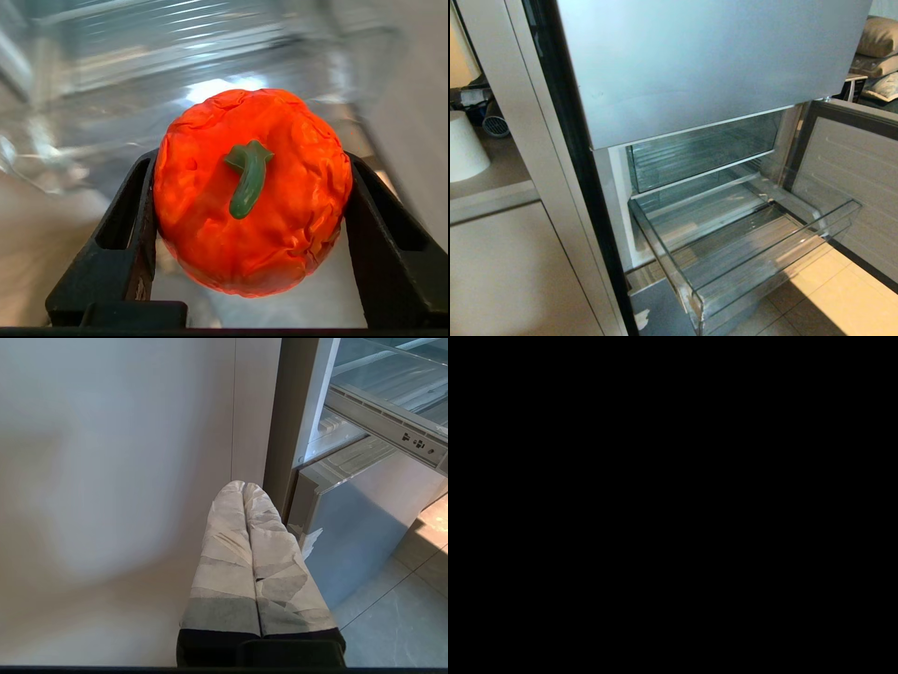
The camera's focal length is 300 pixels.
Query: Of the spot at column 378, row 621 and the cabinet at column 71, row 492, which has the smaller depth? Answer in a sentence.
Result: The cabinet at column 71, row 492 is in front.
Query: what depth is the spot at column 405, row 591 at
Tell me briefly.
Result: Somewhere near 48.4 inches.
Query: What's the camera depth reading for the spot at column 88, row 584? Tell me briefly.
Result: 16.6 inches from the camera.
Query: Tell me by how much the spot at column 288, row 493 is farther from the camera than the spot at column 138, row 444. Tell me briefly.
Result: Looks like 8.5 inches.
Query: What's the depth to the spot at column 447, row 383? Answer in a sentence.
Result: The spot at column 447, row 383 sits about 26.0 inches away.
